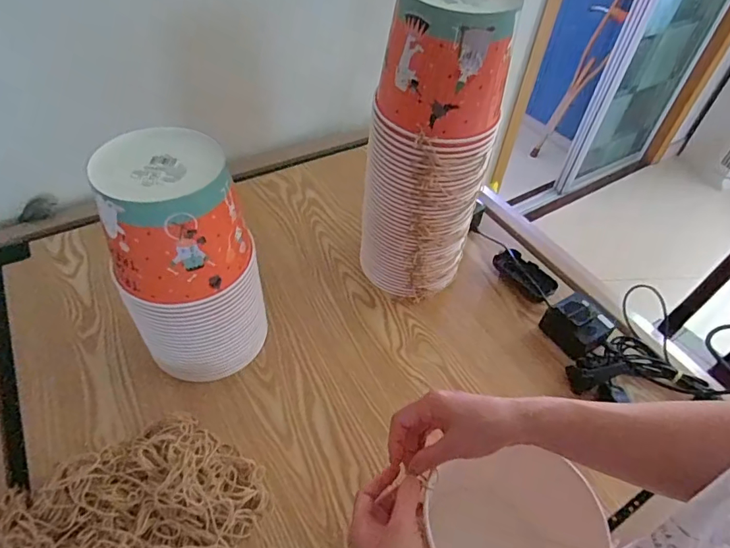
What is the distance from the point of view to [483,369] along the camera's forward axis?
0.674 m

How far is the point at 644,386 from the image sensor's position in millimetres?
660

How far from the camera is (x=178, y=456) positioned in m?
0.521

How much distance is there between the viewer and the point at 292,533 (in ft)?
1.686

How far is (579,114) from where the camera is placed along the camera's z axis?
2.332 m

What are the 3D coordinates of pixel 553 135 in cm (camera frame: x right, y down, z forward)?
(103.8, -76.3, 255.2)

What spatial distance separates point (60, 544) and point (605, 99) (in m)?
2.346

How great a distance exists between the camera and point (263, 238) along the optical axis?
810 mm

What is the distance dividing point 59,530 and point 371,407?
1.190 feet

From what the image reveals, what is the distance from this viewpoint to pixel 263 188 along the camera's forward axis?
907 millimetres

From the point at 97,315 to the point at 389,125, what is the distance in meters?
0.506

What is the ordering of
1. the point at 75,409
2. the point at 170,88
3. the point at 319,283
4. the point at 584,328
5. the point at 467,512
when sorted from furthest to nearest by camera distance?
1. the point at 170,88
2. the point at 319,283
3. the point at 584,328
4. the point at 75,409
5. the point at 467,512

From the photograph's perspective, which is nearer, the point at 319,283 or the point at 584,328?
the point at 584,328

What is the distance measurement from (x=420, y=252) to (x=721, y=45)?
2.457m

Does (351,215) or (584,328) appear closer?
(584,328)

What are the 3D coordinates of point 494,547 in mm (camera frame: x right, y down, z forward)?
(140, 295, 501)

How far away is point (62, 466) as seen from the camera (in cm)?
51.7

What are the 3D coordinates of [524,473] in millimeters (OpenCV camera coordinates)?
(190, 237, 552)

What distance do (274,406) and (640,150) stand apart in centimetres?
251.6

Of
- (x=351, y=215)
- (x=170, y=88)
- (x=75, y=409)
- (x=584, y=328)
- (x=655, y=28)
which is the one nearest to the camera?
(x=75, y=409)

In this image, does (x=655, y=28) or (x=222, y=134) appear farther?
(x=655, y=28)

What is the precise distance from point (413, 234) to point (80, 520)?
0.500m

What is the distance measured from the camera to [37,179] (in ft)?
3.632
